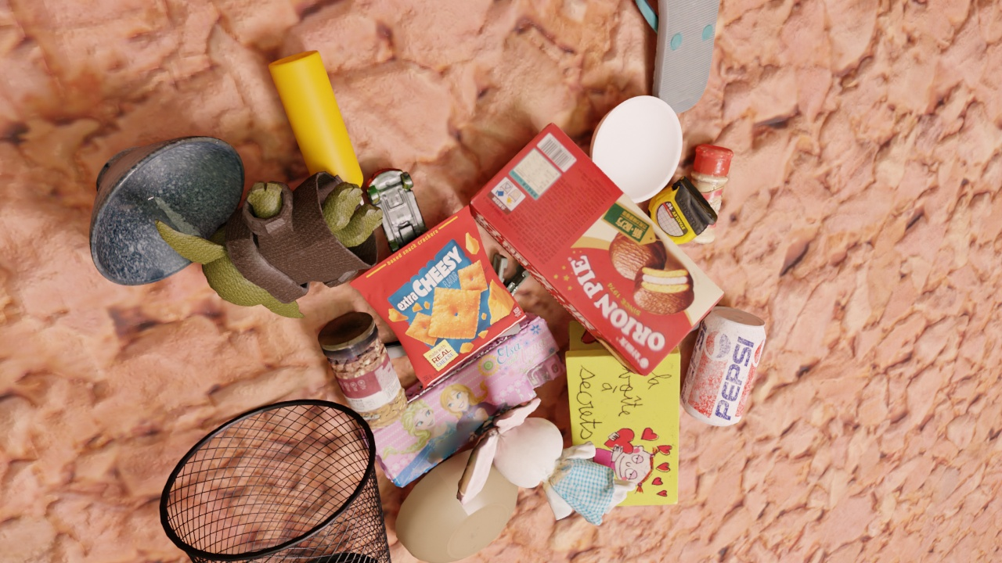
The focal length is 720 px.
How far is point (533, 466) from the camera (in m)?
0.712
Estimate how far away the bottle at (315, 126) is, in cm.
61.7
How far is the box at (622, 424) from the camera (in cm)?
81.1
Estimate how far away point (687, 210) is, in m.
0.782
